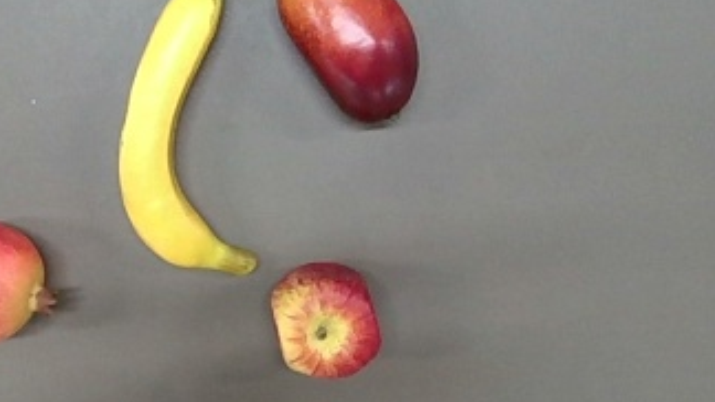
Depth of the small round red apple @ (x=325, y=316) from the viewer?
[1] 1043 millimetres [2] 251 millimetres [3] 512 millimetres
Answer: [3] 512 millimetres
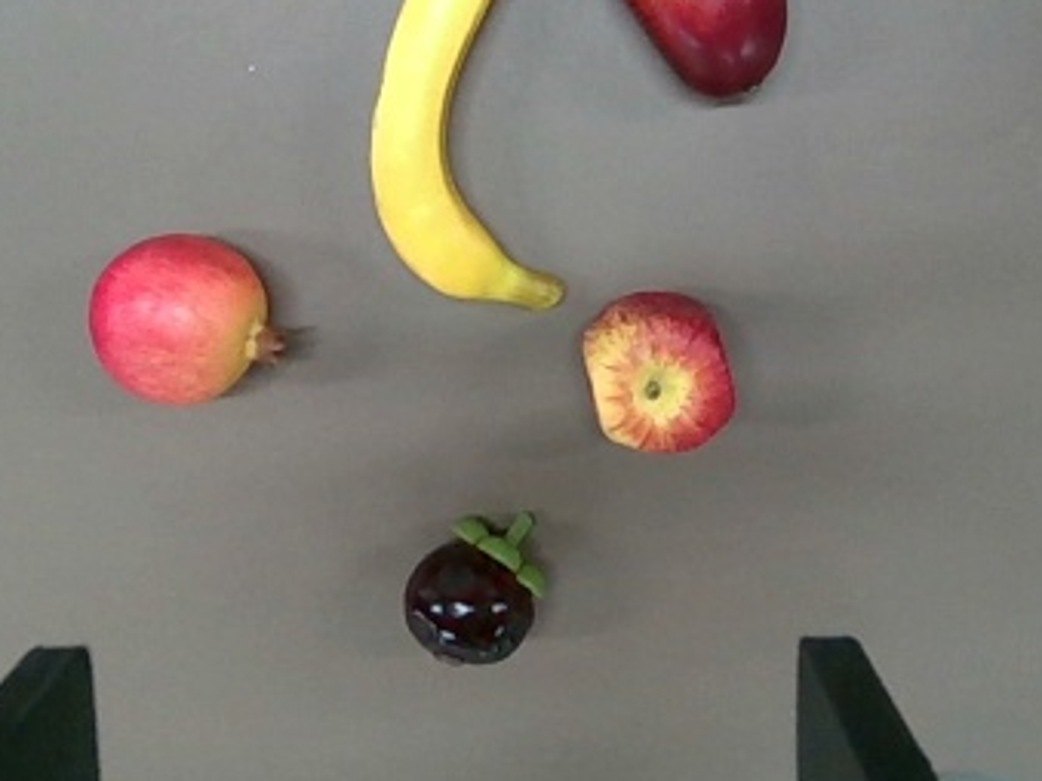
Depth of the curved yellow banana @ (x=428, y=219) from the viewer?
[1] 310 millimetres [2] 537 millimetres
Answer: [2] 537 millimetres
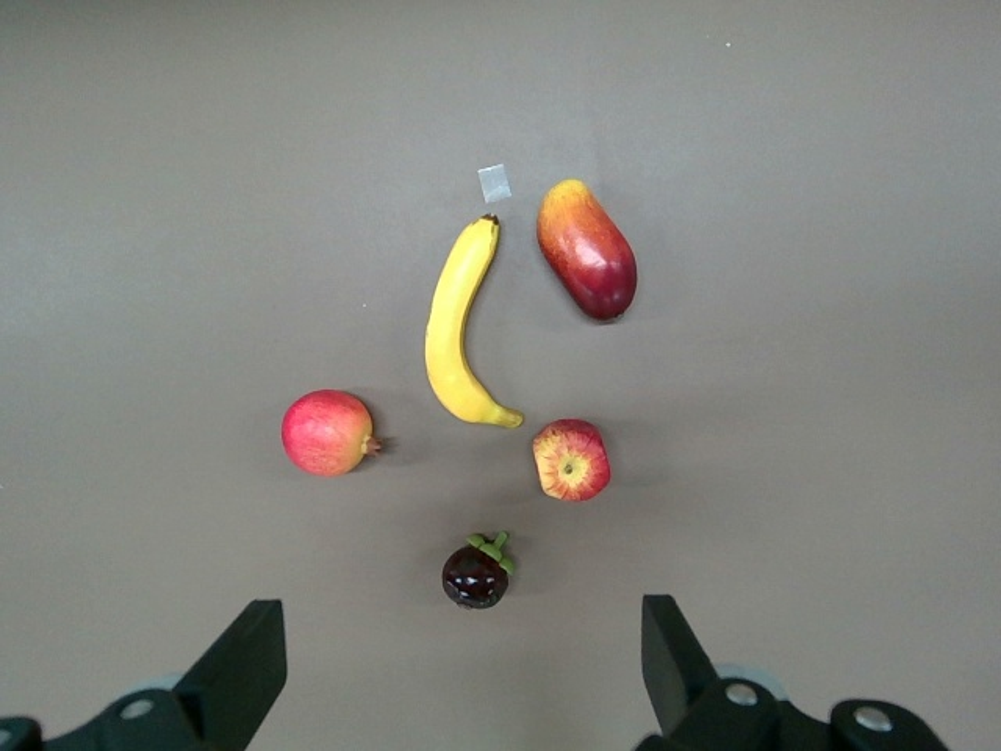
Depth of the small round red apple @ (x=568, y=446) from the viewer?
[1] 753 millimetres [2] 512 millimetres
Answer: [2] 512 millimetres
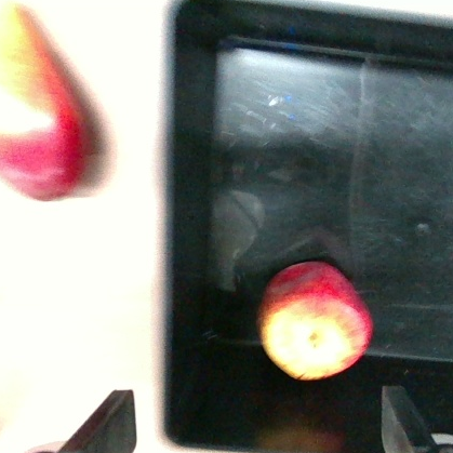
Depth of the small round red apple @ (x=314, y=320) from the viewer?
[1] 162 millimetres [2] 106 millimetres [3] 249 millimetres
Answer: [3] 249 millimetres
